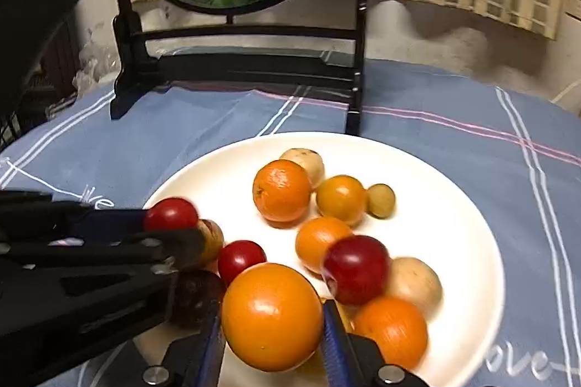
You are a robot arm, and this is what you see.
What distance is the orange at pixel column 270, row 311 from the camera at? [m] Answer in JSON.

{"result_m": 0.097}

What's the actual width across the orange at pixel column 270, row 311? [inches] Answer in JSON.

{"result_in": 1.2}

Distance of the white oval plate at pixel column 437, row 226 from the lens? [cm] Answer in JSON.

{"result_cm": 24.1}

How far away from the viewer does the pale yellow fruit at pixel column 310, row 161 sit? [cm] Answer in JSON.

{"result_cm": 27.4}

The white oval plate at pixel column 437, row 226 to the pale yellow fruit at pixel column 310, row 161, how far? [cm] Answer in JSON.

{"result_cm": 11.4}

